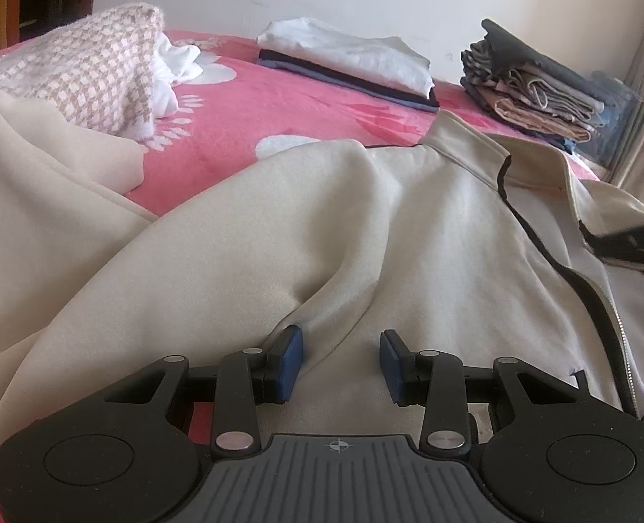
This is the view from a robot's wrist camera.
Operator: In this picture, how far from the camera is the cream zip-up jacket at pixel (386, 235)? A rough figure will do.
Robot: 20 centimeters, roughly.
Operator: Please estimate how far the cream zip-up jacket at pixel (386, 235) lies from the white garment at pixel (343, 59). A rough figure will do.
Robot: Looks like 38 centimeters.
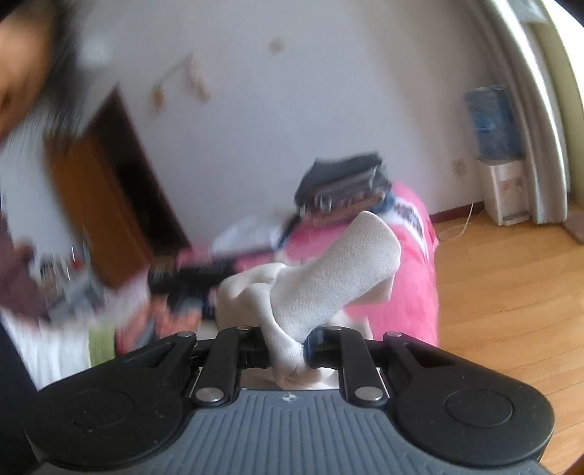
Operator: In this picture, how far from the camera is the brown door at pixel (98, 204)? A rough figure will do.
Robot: 216 centimeters, roughly.
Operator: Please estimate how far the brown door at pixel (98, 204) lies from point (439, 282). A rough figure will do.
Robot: Looks like 281 centimeters.
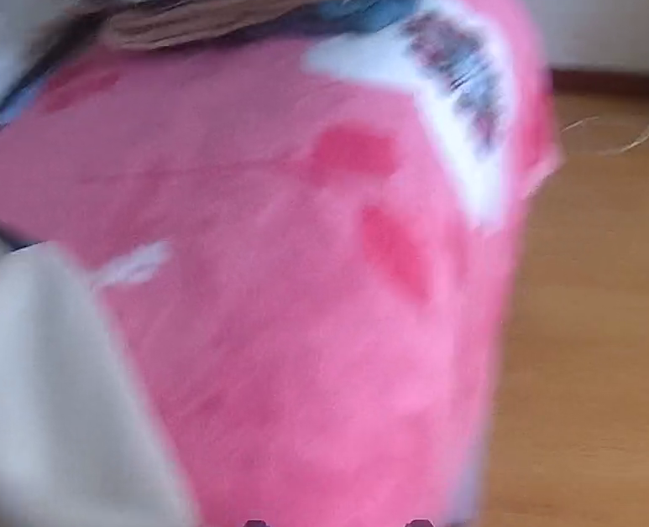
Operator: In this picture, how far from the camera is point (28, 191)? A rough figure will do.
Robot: 38 centimeters, roughly.
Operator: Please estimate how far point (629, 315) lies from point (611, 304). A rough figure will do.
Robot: Looks like 3 centimeters.
